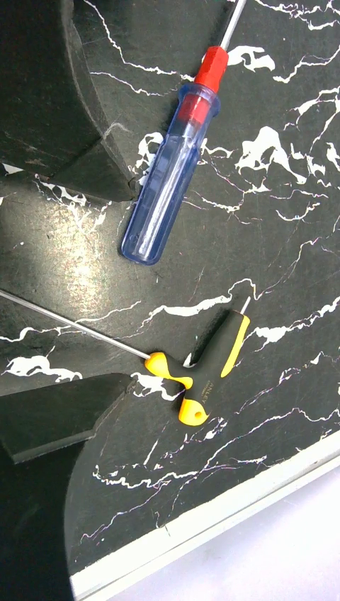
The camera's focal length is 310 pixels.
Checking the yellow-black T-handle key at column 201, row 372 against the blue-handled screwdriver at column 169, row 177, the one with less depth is the blue-handled screwdriver.
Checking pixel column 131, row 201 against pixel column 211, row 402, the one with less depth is pixel column 131, row 201.
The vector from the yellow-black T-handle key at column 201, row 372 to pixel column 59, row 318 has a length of 0.09 m.
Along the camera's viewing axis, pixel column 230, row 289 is 0.20 m out.
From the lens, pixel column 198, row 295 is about 0.20 m away.
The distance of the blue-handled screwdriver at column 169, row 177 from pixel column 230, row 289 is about 0.08 m.
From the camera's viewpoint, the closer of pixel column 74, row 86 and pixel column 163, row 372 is pixel column 74, row 86.
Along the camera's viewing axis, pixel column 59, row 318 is 0.17 m out.
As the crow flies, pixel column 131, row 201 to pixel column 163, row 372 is 0.10 m.
